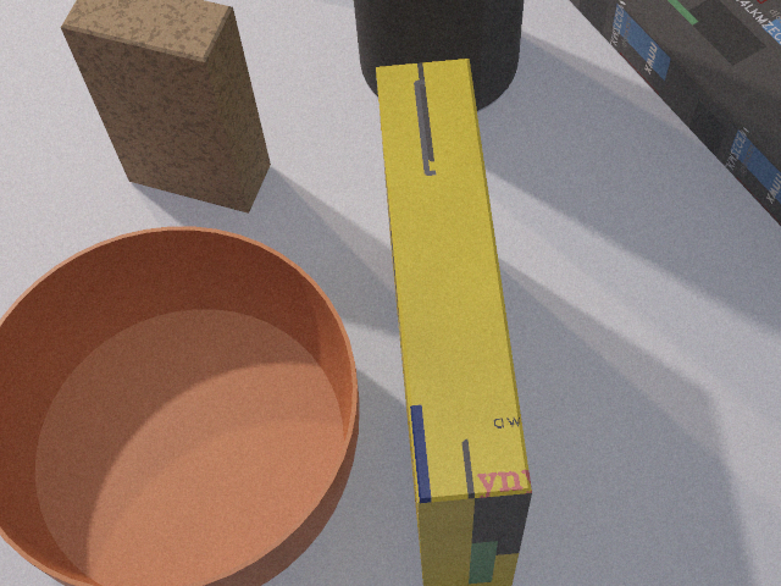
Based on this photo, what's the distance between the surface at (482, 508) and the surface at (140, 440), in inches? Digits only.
5.0

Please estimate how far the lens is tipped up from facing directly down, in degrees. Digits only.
28

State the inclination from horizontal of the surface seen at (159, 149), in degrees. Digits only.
90

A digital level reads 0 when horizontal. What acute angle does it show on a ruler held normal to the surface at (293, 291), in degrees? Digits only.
5

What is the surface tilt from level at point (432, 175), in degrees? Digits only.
0

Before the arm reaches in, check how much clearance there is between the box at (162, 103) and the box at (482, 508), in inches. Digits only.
1.8

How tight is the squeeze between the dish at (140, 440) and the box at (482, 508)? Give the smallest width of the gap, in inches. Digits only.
0.5

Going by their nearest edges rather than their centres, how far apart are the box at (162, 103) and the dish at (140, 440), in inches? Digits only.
1.1

